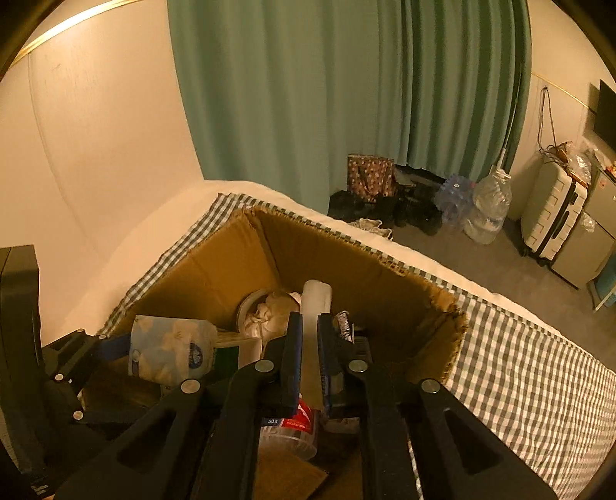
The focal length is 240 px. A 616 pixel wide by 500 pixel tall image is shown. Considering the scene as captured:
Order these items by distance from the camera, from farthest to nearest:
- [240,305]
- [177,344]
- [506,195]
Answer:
[506,195]
[240,305]
[177,344]

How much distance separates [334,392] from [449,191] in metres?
1.438

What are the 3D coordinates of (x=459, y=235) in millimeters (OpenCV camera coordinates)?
(897, -134, 1205)

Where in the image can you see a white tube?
(313,327)

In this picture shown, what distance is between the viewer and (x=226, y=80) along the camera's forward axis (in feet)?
1.612

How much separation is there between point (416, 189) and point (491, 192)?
1.885ft

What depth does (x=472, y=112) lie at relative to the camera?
43.88 inches

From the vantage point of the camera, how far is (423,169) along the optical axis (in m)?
1.682

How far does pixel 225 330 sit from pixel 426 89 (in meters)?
1.843

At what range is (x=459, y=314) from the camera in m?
0.132

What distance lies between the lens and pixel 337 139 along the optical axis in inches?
41.47

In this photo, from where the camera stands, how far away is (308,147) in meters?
0.864

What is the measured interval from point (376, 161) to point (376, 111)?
0.327 meters

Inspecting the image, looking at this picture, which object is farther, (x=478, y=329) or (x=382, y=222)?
(x=382, y=222)

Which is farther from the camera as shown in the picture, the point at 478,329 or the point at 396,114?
the point at 396,114

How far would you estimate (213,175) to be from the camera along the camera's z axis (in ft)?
2.292

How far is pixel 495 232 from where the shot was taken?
1.069 m

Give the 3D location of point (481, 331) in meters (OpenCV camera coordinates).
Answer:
(0.233, 0.100, 0.247)
